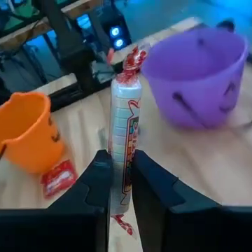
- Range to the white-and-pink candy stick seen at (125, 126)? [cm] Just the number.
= 9.9
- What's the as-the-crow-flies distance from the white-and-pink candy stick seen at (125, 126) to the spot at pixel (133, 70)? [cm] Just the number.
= 2.3
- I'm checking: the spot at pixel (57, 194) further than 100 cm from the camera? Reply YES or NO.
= NO.
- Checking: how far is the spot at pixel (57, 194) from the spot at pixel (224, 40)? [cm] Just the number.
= 43.1
